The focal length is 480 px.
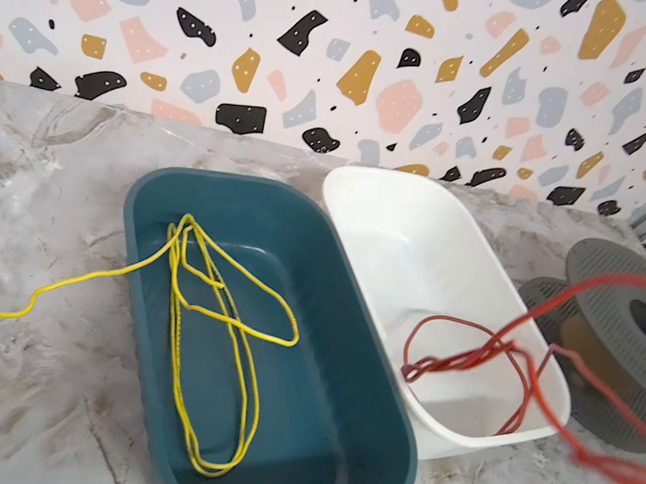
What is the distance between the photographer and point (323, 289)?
1.237 ft

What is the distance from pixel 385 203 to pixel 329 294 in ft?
0.51

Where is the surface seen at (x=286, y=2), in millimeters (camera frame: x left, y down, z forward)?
(39, -195, 475)

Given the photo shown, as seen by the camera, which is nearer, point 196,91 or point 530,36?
point 196,91

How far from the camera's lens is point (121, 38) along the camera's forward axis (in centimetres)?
44.6

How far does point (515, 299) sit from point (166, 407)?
30.8cm

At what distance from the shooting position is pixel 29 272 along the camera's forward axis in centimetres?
30.8

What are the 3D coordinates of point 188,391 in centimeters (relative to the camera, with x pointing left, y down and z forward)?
(9.2, 9.5, 30.6)

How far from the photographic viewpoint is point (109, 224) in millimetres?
368

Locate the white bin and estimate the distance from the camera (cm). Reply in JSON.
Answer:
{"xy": [400, 216], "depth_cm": 51.4}

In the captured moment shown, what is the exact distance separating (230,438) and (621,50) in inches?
22.91

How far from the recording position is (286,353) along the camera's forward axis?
1.207 ft

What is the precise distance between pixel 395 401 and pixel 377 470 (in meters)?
0.04

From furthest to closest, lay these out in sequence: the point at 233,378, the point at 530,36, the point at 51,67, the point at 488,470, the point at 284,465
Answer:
1. the point at 530,36
2. the point at 51,67
3. the point at 488,470
4. the point at 233,378
5. the point at 284,465

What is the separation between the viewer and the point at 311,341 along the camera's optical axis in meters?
0.38

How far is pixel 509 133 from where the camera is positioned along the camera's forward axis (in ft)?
2.21

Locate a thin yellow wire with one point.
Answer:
(177,342)

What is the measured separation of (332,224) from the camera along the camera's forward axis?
388 millimetres

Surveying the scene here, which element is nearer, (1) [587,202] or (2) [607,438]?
(2) [607,438]
